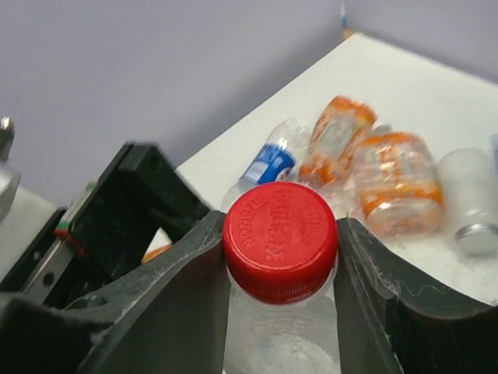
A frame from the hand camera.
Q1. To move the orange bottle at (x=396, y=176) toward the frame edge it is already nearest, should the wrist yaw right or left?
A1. left

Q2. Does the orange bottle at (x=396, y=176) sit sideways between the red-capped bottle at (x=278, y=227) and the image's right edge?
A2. yes

